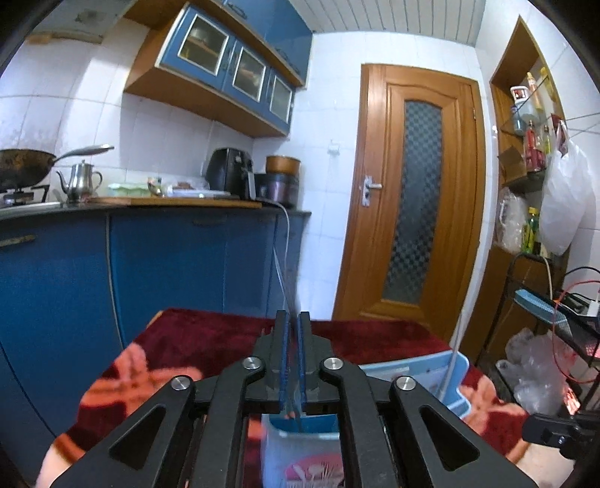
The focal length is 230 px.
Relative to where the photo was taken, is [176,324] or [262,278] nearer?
[176,324]

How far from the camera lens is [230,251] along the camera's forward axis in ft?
2.936

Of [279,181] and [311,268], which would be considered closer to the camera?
[279,181]

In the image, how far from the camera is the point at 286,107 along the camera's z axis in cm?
135.8

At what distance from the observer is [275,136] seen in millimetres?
1499

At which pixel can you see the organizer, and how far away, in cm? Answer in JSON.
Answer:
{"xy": [300, 447], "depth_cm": 9.5}

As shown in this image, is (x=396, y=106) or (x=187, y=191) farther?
(x=396, y=106)

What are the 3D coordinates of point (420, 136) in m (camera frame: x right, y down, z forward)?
(0.752, -0.724, 1.107)

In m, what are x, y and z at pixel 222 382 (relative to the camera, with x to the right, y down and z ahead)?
(-0.025, 0.043, 0.068)

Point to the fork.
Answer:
(286, 285)

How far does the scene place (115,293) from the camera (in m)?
0.464

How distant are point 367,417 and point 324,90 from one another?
5.820ft

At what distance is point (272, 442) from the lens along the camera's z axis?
9.8 cm

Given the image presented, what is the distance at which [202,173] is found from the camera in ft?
4.082

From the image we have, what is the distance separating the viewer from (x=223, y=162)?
1045 mm

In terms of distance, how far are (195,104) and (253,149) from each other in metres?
0.718

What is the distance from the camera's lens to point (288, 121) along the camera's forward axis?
1.422 metres

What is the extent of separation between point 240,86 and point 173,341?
1177 millimetres

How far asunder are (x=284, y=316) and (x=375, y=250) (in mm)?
1287
